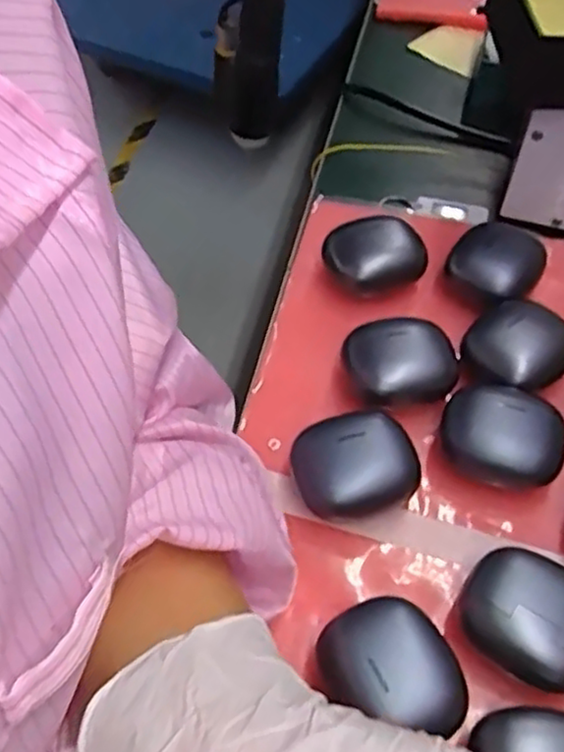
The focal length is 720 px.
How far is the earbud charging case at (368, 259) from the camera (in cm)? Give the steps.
Endpoints: (321, 254), (427, 254)
True size ≈ 6.2 cm
Size in the image = 427 − 321 = 106 px
Depth = focal length × true size / size in the image = 720 × 6.2 / 106 = 42.1 cm
